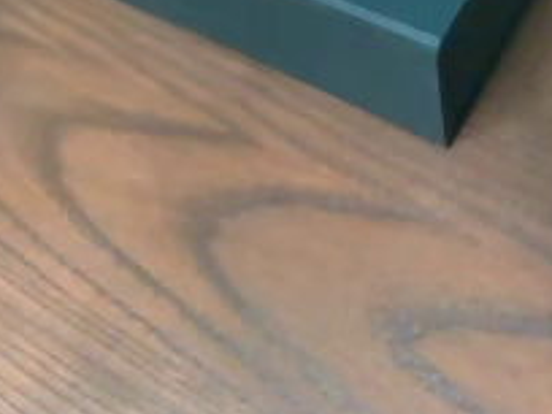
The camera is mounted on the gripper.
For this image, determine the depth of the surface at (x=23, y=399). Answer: Around 36.9 cm
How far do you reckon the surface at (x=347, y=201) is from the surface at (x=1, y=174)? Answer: Around 16.3 cm
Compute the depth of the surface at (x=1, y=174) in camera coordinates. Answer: Around 41.4 cm
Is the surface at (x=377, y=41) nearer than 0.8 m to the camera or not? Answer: Yes
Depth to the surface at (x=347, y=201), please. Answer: Around 37.0 cm
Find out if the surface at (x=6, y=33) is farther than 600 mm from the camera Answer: No
